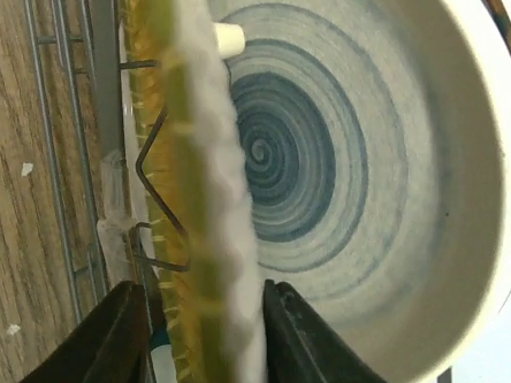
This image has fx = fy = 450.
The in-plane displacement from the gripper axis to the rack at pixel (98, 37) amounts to 3 cm left and 5 cm up.
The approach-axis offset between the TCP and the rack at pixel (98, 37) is 4 cm.
